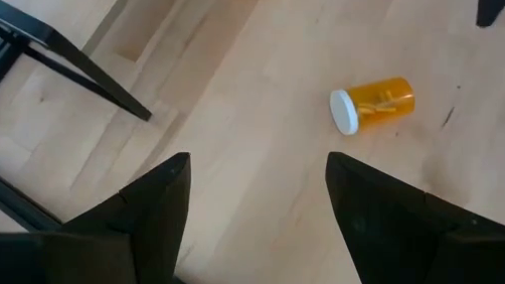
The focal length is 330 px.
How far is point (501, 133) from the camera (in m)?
0.315
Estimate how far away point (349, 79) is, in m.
0.351
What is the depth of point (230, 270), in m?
0.310
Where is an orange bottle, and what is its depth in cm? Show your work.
Pixel: (366, 105)
Opposite edges: (368, 84), (377, 123)
Span in the image = √((377 − 368)² + (123 − 84)²) = 40 px
Physical span ≈ 3.7 cm
Distance from the camera = focal length × physical span ÷ span in the image = 330 × 3.7 ÷ 40 = 30.5 cm
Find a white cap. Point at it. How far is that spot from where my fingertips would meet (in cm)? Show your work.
Where the fingertips would meet: at (255, 171), depth ≈ 11.0 cm
White cap: at (341, 105), depth ≈ 30.8 cm
Forward = object depth − fingertip depth = 30.8 − 11.0 = 19.8 cm
Right of the fingertips ≈ 10.0 cm
Down from the fingertips ≈ -2.8 cm
Total distance = √(forward² + right² + down²) = √(19.8² + 10.0² + (-2.8)²) = 22.4 cm
